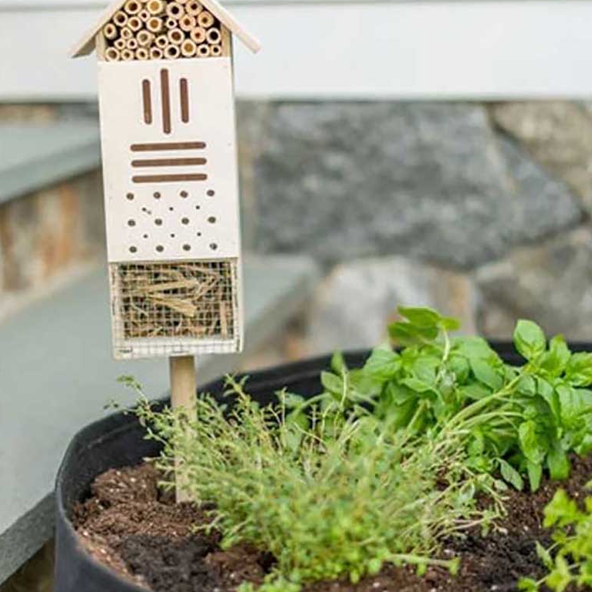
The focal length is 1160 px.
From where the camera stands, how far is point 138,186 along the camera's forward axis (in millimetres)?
1135

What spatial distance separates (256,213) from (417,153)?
310mm

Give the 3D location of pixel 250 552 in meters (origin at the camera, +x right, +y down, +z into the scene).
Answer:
(-0.04, 0.24, 1.08)

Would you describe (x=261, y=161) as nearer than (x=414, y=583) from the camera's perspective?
No

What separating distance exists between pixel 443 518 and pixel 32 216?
101 cm

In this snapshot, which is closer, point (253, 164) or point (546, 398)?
point (546, 398)

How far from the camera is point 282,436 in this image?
113 centimetres

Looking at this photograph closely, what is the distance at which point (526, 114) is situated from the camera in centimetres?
187

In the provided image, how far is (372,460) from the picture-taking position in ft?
3.34

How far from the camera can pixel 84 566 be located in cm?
98

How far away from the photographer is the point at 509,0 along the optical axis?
71.1 inches

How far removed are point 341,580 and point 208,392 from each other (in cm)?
38

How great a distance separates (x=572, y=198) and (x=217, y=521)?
1026 mm

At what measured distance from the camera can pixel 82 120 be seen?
206 centimetres

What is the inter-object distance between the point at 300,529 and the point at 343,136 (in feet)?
3.57

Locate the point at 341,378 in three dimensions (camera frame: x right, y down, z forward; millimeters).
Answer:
(52, 95, 1330)

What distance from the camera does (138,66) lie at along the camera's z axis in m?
1.12

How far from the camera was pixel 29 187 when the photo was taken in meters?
1.81

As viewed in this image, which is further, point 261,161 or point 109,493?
point 261,161

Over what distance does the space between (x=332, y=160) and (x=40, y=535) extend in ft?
3.07

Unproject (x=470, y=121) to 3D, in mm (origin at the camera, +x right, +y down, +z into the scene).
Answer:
(285, -285, 1894)
